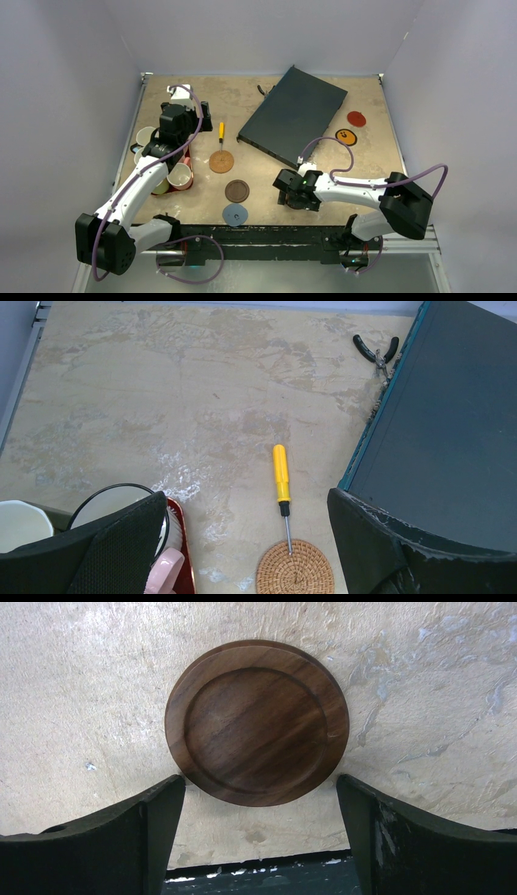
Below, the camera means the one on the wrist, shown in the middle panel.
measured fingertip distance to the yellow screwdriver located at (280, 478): 0.209 m
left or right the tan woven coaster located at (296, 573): Right
